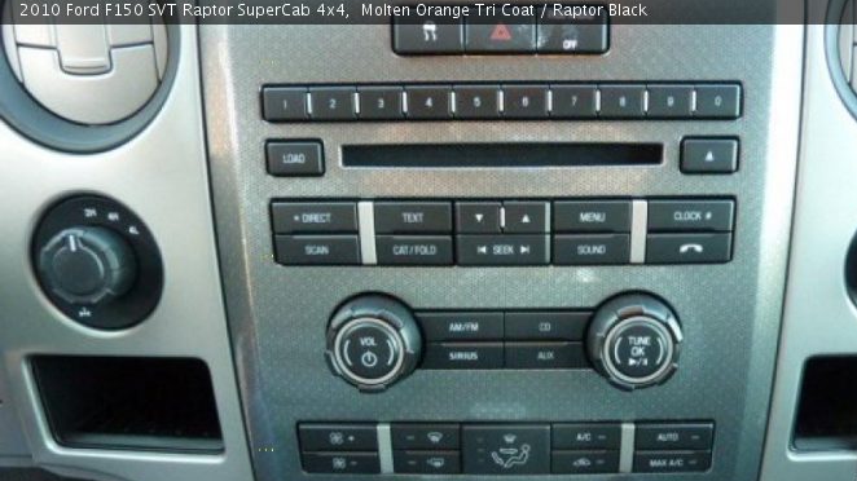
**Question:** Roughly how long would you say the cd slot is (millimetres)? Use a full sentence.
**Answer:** Measured end to end, the cd slot is approximately 122 mm.

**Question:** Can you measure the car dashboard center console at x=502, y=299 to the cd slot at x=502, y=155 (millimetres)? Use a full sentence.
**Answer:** The direct distance between the car dashboard center console at x=502, y=299 and the cd slot at x=502, y=155 works out to 55 mm.

